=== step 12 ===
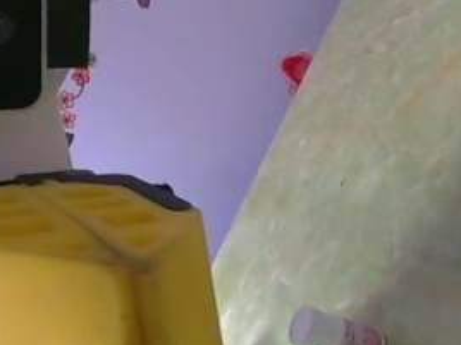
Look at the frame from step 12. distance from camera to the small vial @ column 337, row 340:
39.9 centimetres.
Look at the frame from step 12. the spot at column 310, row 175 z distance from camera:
60.0 centimetres.
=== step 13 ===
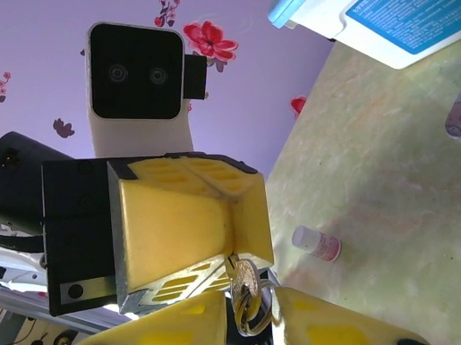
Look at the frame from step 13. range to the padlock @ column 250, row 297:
8.8 centimetres.
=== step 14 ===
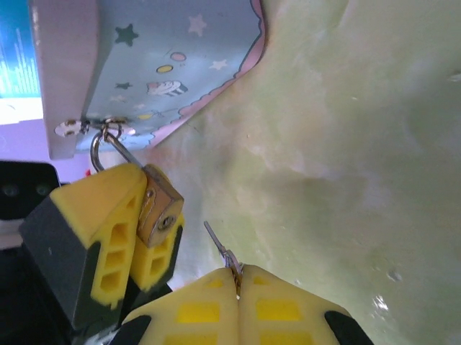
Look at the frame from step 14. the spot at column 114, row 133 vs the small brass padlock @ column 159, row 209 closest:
The small brass padlock @ column 159, row 209.
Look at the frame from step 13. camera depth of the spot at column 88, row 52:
14.8 centimetres.
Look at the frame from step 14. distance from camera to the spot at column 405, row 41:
6.9 centimetres.
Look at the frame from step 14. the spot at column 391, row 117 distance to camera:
7.4 centimetres.
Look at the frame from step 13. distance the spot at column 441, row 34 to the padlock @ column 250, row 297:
38.0 centimetres.
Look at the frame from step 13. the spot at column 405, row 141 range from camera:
37.1 centimetres.
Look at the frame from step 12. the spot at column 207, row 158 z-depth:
77.7 centimetres.
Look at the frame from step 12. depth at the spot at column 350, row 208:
51.4 centimetres.
